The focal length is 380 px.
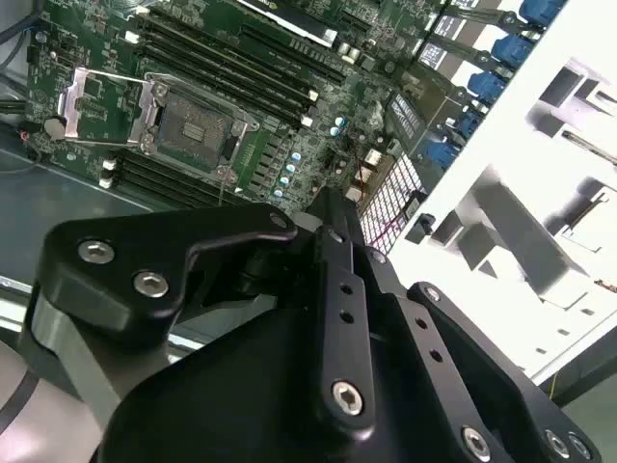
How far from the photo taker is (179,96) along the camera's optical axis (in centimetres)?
32.5

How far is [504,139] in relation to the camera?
18.4 cm

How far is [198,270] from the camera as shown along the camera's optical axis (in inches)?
3.59

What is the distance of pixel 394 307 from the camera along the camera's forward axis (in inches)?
3.80

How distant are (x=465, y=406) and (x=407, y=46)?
0.967 ft

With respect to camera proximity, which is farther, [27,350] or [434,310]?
[434,310]

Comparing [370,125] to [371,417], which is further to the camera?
[370,125]

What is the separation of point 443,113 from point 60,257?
0.208 meters

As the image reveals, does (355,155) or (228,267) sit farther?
(355,155)

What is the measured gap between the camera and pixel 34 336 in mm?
76

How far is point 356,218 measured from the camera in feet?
0.476

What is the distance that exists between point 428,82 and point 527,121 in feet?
0.486

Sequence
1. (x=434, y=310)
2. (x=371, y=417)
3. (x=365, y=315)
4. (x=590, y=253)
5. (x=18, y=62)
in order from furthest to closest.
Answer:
1. (x=590, y=253)
2. (x=18, y=62)
3. (x=434, y=310)
4. (x=365, y=315)
5. (x=371, y=417)

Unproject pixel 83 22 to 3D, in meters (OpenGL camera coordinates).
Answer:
(-0.178, 0.164, -0.300)

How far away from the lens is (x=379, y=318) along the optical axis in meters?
0.102

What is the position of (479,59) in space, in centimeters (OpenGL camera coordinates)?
(9.3, 9.2, -20.5)

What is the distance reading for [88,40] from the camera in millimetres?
306

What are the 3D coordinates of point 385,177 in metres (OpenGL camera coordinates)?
(0.066, 0.044, -0.321)

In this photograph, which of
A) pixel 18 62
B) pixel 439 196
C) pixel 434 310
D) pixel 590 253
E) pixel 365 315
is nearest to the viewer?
pixel 365 315

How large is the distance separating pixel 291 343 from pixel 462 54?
0.700ft

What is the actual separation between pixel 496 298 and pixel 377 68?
12.23 inches

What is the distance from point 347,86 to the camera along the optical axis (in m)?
0.319

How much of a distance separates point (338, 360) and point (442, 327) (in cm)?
4.9
